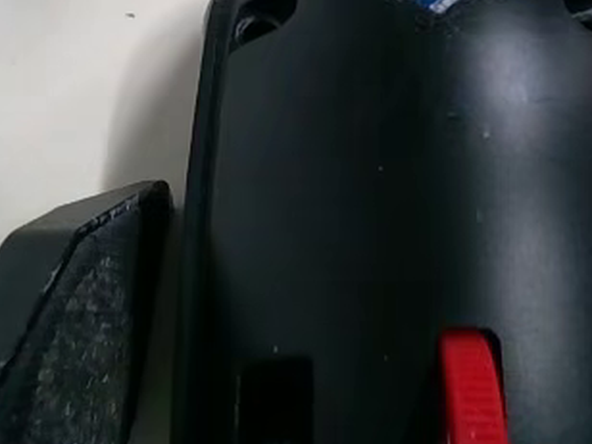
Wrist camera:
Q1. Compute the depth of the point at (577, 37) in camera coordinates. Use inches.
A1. ~3.7 inches

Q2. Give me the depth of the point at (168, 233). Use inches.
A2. ~4.1 inches

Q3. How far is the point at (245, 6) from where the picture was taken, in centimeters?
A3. ~10.0 centimeters

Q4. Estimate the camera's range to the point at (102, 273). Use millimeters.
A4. ~80 millimeters

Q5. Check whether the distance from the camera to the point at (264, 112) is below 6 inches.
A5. Yes

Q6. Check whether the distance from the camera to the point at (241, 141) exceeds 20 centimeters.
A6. No

